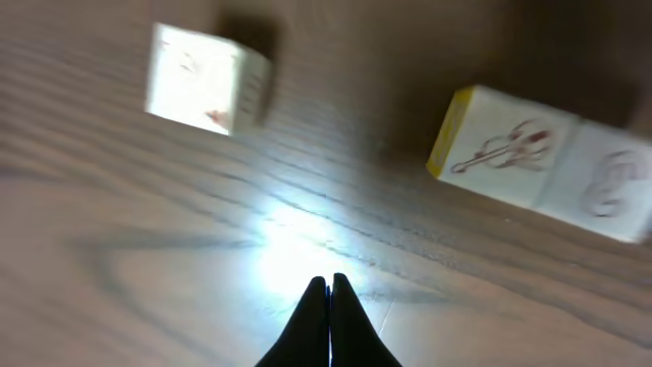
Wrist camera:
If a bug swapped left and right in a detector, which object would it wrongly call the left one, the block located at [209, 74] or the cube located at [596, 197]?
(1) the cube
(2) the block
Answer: (1) the cube
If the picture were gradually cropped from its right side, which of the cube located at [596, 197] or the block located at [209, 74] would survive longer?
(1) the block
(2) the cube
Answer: (1) the block
